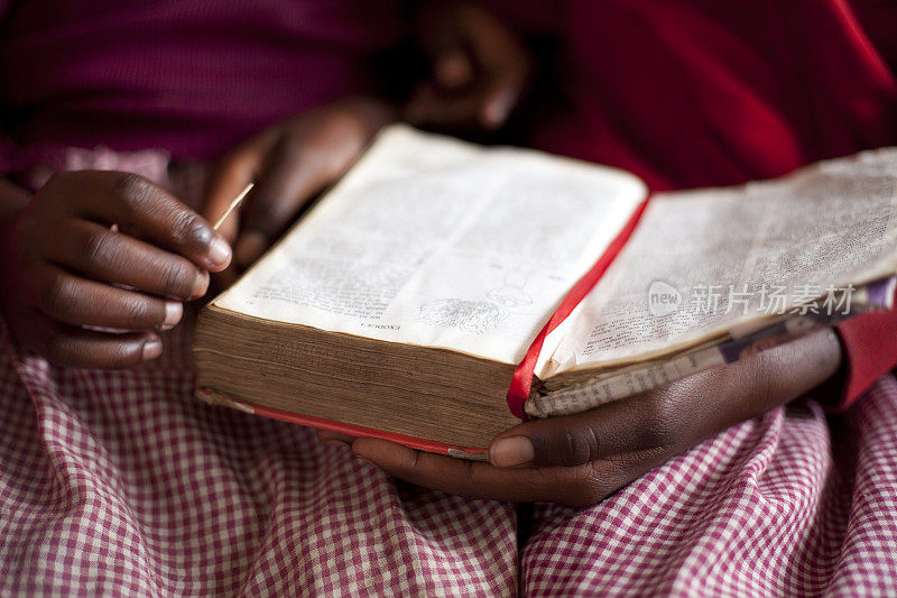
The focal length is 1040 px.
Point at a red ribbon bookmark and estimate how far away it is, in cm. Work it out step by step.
Location: (564, 312)
Endpoints: (508, 406), (645, 200)
Span in the image = √((645 − 508)² + (406 − 200)²) = 247 px
True span ≈ 8.5 cm
Distance = focal length × true span / span in the image = 1040 × 8.5 / 247 = 35.8 cm
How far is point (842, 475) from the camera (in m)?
0.41
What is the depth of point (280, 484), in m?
0.40
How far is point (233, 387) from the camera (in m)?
0.38
